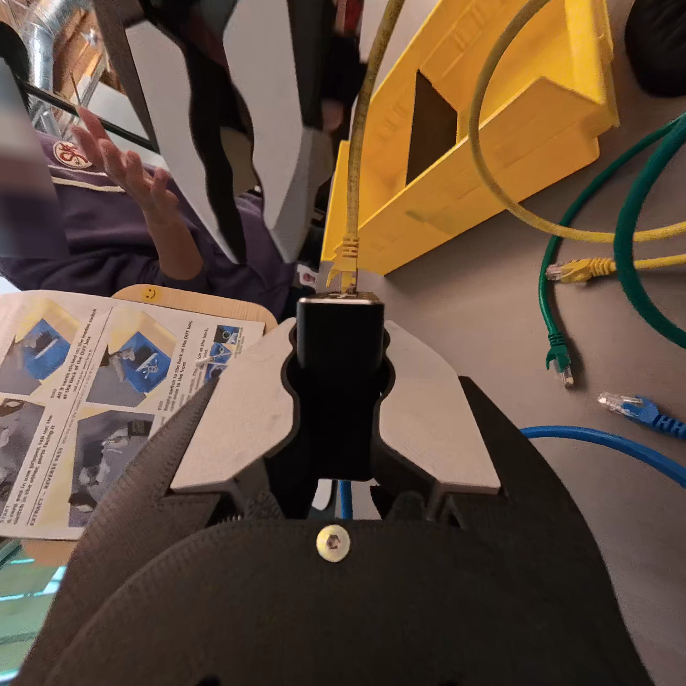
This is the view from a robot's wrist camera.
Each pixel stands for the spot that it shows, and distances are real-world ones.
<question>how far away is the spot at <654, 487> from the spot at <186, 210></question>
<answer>31.0 in</answer>
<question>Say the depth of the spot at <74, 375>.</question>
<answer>14.1 in</answer>
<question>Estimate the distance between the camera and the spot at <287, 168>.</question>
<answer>4.5 in</answer>
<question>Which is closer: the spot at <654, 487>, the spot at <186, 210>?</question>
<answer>The spot at <654, 487></answer>
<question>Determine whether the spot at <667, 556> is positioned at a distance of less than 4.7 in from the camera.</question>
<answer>No</answer>
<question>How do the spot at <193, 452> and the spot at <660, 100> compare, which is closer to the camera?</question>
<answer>The spot at <193, 452></answer>
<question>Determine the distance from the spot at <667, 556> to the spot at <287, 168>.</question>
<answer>10.5 in</answer>
